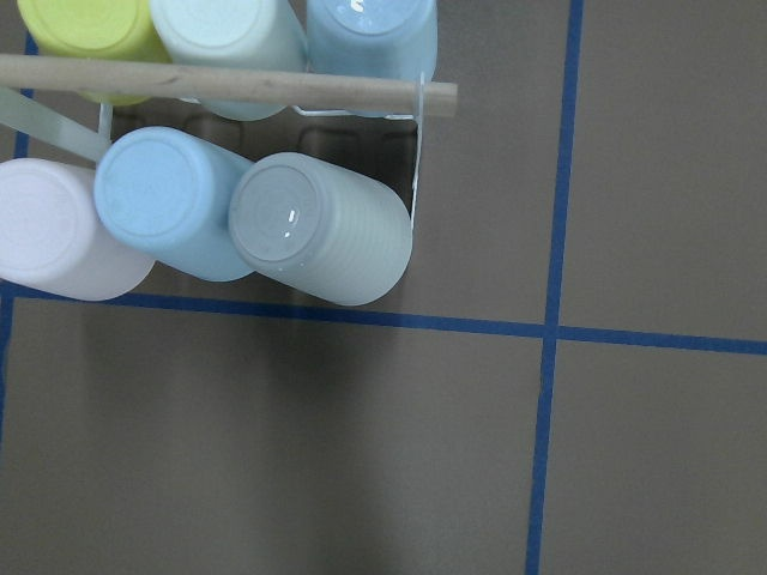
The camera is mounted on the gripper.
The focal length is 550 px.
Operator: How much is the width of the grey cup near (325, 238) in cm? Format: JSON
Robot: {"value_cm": 6.1}
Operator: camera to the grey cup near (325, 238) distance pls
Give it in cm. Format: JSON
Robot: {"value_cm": 24.1}
